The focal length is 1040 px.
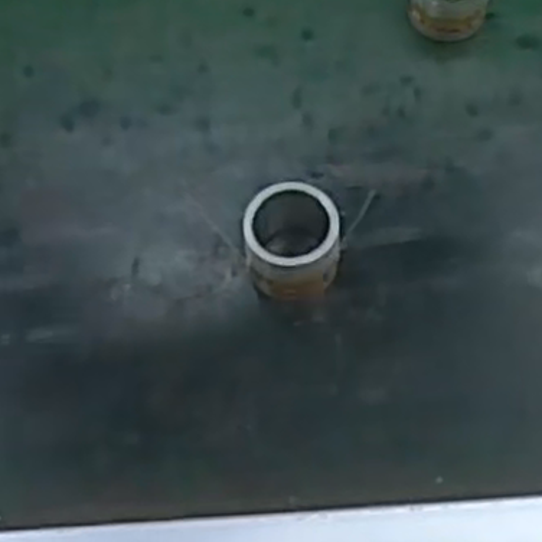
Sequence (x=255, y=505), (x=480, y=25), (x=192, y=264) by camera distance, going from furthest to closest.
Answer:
(x=480, y=25)
(x=192, y=264)
(x=255, y=505)

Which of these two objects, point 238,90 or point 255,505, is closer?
point 255,505

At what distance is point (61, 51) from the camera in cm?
32.9

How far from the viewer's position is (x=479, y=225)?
29.1 cm

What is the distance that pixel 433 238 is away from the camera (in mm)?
291

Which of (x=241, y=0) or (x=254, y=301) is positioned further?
(x=241, y=0)

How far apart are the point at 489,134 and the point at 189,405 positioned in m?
0.118

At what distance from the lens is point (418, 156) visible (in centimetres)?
30.4

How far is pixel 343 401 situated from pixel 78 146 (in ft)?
0.367

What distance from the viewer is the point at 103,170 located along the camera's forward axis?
1.013 feet

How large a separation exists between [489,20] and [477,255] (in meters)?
0.086

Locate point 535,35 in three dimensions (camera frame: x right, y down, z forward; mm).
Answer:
(84, -74, 322)

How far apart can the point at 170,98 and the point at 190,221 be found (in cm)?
4.4

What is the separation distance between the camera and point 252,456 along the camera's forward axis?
0.268 metres

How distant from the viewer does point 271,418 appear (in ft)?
0.891

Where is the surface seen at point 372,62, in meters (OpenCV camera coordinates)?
(0.032, -0.065, 0.320)

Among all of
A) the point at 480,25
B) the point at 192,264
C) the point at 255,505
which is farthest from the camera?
the point at 480,25

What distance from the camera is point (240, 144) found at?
1.018 feet

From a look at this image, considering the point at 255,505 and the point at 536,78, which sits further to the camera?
the point at 536,78

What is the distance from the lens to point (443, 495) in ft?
0.851

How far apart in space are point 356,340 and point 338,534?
5.2cm

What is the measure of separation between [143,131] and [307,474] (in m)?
0.115

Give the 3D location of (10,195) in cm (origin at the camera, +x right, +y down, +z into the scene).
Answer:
(-7.6, -2.2, 30.7)
